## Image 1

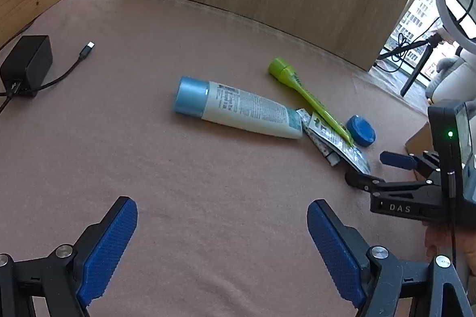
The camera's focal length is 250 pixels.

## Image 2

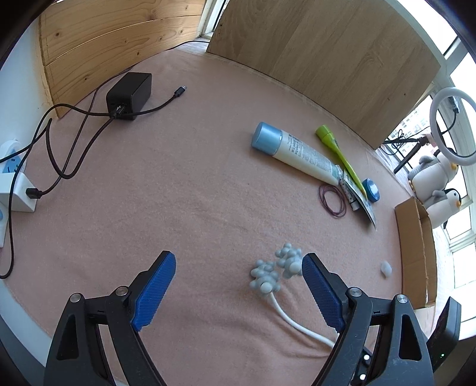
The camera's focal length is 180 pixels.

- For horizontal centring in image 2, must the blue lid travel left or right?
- left
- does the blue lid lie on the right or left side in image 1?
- right
